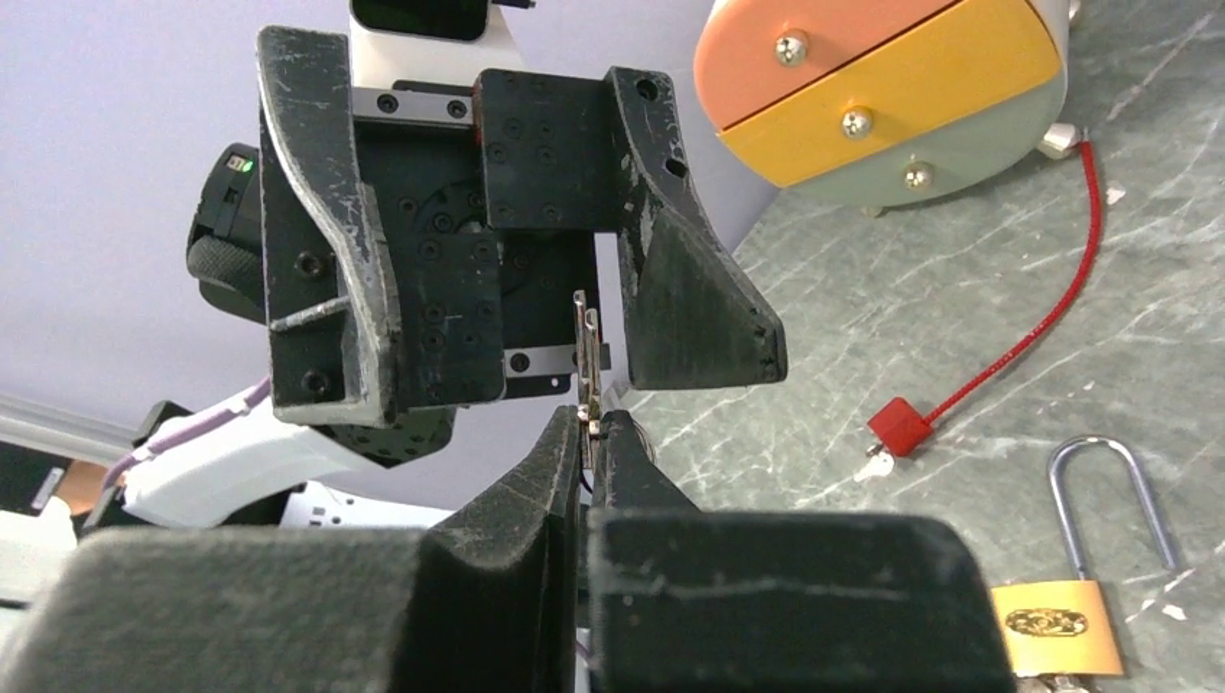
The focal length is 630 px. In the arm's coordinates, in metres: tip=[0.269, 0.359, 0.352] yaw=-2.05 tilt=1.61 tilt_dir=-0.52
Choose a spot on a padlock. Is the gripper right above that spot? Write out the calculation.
Padlock: at (1052, 614)
Where the gripper would land: (1154, 682)
Offset right in the image: about -0.025 m
Offset up in the image: about 0.035 m
Image right, in the arm's axes = (cos(yaw), sin(yaw)) = (cos(-2.05), sin(-2.05)) = (-0.461, -0.887)
Image up, in the arm's axes = (-sin(yaw), cos(yaw)) = (0.887, -0.461)
Move = offset right * image right + offset up * image up = -0.025 * (-0.461, -0.887) + 0.035 * (0.887, -0.461) = (0.043, 0.006) m
Target = tip + move = (0.269, 0.359) + (0.043, 0.006) = (0.312, 0.365) m
Distance to move = sqrt(0.043^2 + 0.006^2) = 0.043 m
Lined up (within 0.02 m)? 0.043 >= 0.02, so no
